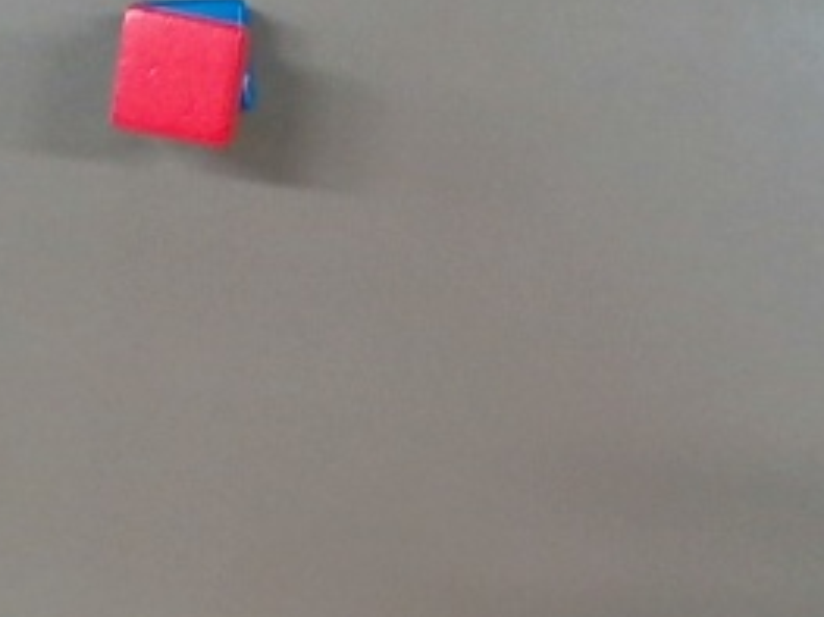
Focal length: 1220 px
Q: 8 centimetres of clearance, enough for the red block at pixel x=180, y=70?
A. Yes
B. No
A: A
